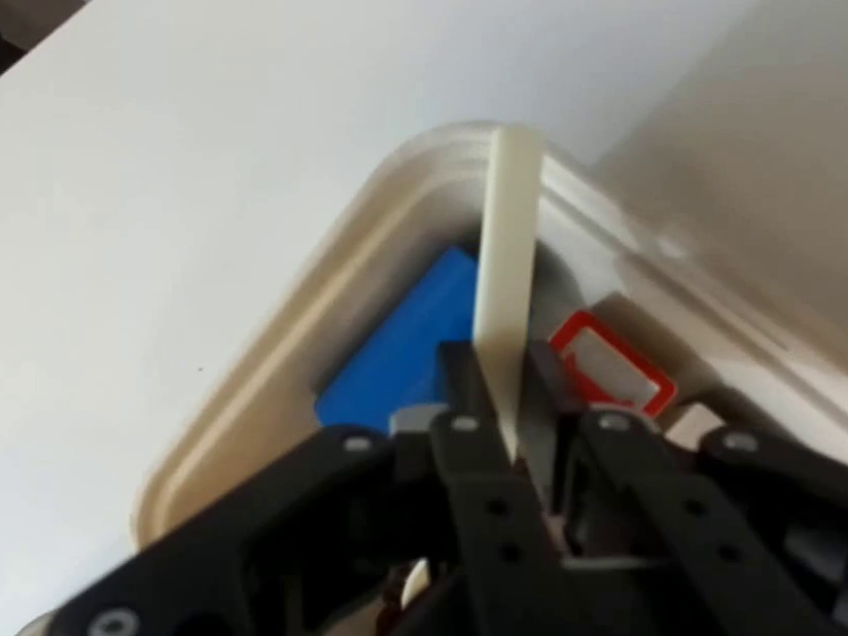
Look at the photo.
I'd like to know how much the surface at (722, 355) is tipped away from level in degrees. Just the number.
57
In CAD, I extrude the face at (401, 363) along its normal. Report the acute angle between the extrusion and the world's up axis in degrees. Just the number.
9
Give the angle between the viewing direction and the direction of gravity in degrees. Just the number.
11
